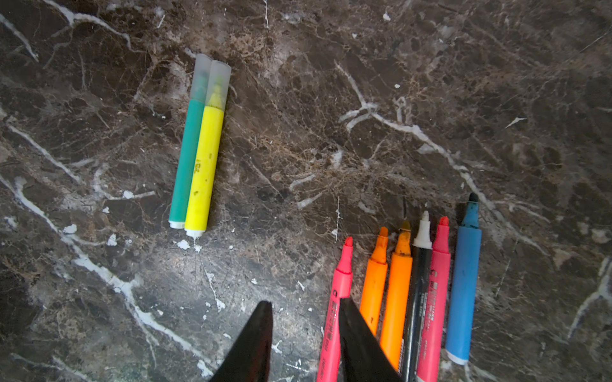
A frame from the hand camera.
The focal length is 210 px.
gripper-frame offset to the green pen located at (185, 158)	Left 9.8 centimeters, up 3.2 centimeters and forward 10.2 centimeters.
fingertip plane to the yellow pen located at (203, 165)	9.8 centimeters.
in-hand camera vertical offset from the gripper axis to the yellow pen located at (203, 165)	Up 2.8 centimeters.
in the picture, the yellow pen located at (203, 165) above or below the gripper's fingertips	Above.
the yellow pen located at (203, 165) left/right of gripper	Left.
